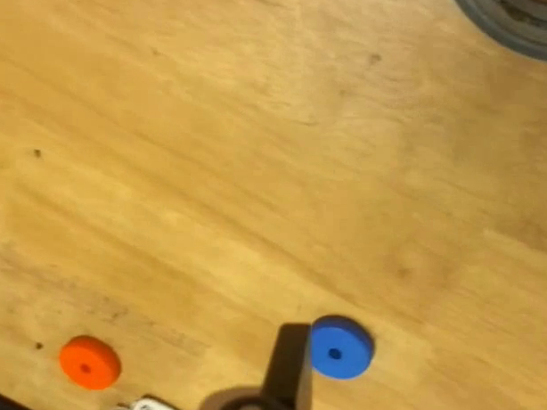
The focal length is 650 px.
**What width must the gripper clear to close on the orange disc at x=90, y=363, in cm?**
4.0 centimetres.

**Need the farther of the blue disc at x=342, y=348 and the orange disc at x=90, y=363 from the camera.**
The orange disc.

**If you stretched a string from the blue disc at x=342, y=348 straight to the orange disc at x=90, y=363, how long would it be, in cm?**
17.4 centimetres.

